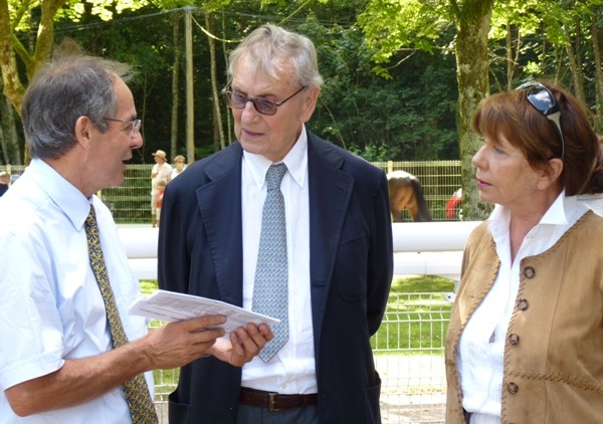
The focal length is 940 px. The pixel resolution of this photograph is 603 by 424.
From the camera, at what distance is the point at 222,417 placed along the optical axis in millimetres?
3461

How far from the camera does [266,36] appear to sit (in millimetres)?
3605

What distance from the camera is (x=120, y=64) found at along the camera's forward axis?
326 cm

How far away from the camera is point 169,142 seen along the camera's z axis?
4494 cm

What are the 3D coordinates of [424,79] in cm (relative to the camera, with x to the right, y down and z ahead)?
(552, -592, 4197)

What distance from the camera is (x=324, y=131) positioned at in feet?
139

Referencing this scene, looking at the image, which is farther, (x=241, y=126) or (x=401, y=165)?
(x=401, y=165)

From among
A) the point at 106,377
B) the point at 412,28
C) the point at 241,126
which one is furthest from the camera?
the point at 412,28

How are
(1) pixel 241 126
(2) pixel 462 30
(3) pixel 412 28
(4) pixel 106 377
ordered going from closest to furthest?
1. (4) pixel 106 377
2. (1) pixel 241 126
3. (2) pixel 462 30
4. (3) pixel 412 28

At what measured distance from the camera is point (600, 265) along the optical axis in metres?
3.00

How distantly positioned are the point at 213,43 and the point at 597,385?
3961cm

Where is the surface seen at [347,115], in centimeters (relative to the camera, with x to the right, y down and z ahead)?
(213, -451, 4353)

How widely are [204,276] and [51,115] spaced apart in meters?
0.95

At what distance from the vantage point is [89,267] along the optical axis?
2.95m

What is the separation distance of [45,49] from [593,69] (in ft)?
92.1

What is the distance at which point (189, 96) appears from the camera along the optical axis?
36.1m

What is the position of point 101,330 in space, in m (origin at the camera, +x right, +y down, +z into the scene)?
(-0.63, 0.37, 2.92)

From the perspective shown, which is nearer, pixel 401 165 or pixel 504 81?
pixel 401 165

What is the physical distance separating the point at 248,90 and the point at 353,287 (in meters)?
0.85

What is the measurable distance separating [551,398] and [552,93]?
1.00m

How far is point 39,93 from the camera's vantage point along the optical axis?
9.63ft

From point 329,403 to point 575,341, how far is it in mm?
950
